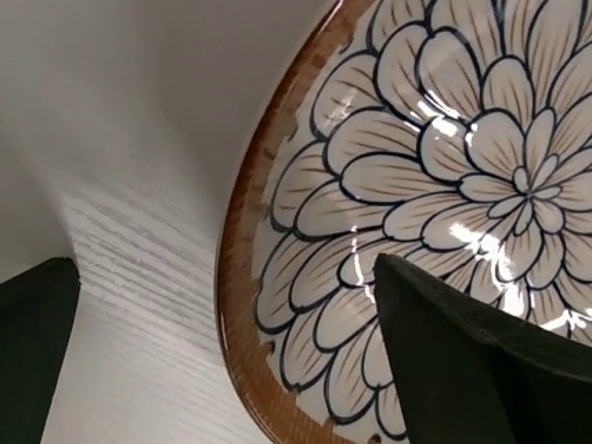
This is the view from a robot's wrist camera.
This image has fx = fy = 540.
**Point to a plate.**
488,172

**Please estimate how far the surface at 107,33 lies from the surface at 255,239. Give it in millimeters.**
59

